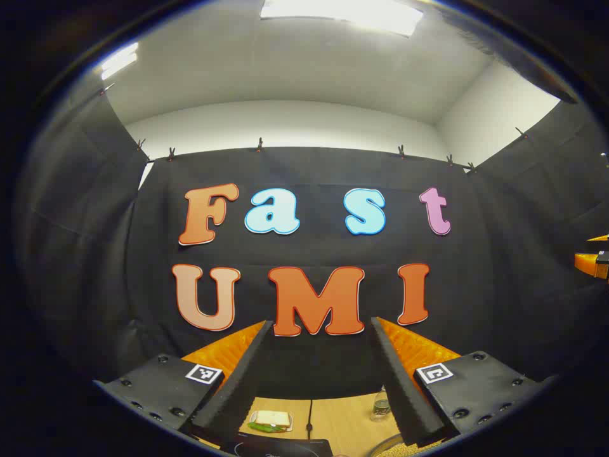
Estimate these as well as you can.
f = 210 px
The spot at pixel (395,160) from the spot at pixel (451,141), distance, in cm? Looks like 200.2 centimeters.
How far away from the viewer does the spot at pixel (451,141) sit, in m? It's 1.892 meters away.
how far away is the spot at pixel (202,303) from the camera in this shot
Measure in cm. About 62.6 centimeters from the camera.
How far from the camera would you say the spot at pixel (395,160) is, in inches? Somewhere near 34.4 inches.
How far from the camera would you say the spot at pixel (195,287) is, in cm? 64.3 centimeters from the camera.
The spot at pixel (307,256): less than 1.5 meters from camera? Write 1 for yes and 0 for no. 1
